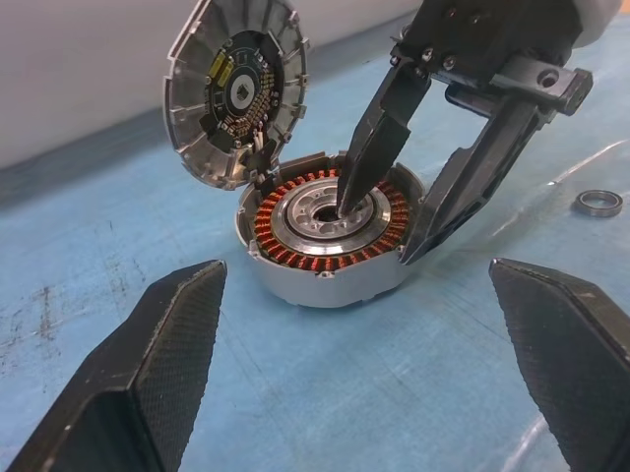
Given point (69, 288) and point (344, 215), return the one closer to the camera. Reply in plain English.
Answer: That's point (344, 215).
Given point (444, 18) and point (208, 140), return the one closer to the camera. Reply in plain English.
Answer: That's point (444, 18).
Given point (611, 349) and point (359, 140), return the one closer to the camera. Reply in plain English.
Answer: That's point (611, 349).
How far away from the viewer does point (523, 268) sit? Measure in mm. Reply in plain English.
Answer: Maybe 89 millimeters.
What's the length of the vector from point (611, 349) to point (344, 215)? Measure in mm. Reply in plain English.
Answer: Approximately 136 millimeters.
